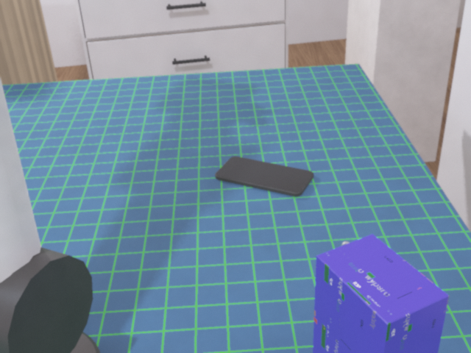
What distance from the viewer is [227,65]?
1813 millimetres

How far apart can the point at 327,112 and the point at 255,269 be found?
491 mm

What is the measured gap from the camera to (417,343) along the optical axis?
1.486 ft

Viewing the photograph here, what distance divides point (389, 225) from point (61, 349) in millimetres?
486

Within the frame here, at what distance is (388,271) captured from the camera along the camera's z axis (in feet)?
1.54

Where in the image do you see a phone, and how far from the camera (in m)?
(265, 176), 0.924 m

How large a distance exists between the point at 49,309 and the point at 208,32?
4.527ft

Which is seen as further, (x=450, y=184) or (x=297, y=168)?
(x=450, y=184)

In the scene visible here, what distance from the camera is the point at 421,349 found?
46.0 cm

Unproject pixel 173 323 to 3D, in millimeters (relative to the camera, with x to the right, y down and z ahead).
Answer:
(-73, 171, 667)

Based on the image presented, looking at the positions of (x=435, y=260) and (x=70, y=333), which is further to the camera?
(x=435, y=260)

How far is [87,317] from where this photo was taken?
0.54 m

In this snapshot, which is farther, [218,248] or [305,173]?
[305,173]

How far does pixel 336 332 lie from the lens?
1.629ft

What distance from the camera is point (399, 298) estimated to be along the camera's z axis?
1.451 feet

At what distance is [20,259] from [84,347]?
168 mm

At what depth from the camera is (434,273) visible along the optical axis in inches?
28.35

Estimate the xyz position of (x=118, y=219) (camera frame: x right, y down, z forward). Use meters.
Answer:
(-0.174, 0.064, 0.853)
